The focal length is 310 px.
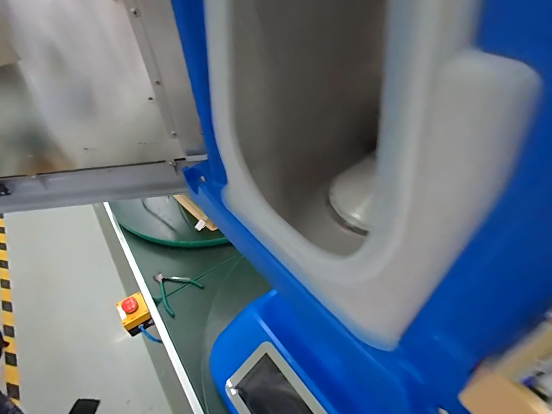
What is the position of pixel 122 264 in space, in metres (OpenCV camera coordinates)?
(-0.821, 0.305, 1.676)

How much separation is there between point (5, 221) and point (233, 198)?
6.444ft

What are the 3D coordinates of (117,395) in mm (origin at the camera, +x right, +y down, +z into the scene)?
(-609, 723, 1208)

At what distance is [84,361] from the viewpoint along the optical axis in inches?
54.78

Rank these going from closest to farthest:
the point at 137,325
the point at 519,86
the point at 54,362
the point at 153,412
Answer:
the point at 519,86 → the point at 137,325 → the point at 153,412 → the point at 54,362

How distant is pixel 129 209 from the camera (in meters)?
1.00

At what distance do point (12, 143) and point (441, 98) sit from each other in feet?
3.30

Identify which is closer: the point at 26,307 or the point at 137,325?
the point at 137,325

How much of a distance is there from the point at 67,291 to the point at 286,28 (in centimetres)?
182.0

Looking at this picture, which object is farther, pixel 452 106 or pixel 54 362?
pixel 54 362

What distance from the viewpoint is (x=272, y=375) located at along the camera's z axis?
2.915 ft

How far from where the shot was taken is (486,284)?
0.14 metres

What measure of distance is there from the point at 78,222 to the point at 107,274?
359 mm

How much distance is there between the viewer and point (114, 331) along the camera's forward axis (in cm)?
150.5

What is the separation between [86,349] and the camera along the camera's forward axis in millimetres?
1441

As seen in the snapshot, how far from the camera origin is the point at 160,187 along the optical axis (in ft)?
1.48

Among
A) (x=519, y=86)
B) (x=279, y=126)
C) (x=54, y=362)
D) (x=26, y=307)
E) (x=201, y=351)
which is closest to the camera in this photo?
(x=519, y=86)

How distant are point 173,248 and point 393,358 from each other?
857 millimetres

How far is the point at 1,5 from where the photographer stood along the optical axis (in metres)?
0.45

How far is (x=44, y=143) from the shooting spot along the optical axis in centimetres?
84.0

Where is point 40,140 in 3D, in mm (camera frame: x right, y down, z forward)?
(-622, -176, 822)

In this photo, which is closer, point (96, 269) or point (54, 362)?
point (54, 362)

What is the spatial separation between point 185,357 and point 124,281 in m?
1.14
